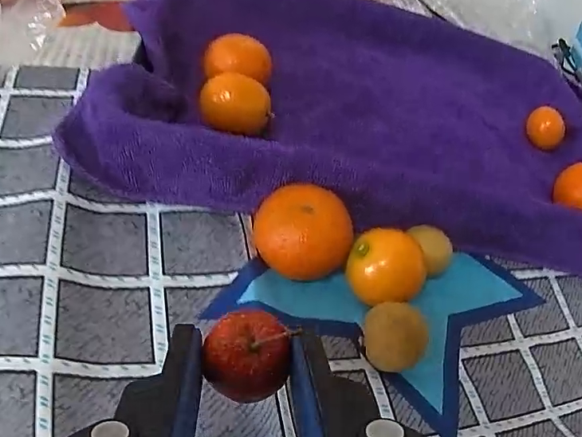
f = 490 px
Prompt: Splitting the image down the middle and listing items per half, on which half's list, right or left, does the purple towel located at <404, 112> appear?
Response: right

Prompt: Once the picture is rotated 180 degrees, which would have the larger top-origin y pixel value, the red fruit located at <249, 346> or the large orange located at <302, 231>?
Response: the large orange

Prompt: Would the red fruit located at <249, 346> need a longer hook than the large orange located at <302, 231> to pull it in to the camera?
Response: no

